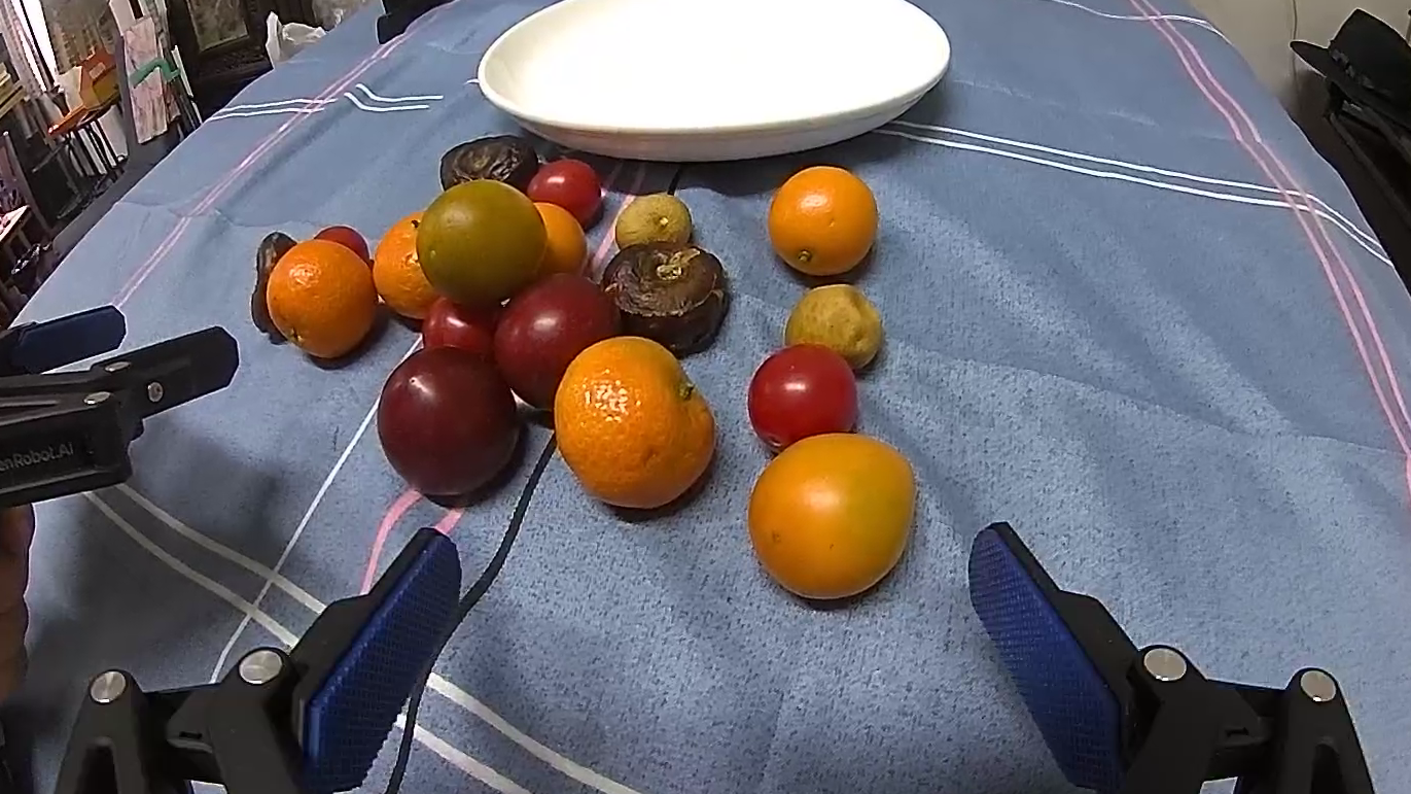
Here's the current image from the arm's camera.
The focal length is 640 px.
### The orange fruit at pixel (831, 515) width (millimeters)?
37mm.

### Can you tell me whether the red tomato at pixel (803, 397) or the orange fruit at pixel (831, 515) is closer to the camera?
The orange fruit.

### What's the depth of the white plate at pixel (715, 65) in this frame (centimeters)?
34.4cm.

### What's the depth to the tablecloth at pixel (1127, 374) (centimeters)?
17.9cm.

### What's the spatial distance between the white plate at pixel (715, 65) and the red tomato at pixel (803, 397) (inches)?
10.2in.

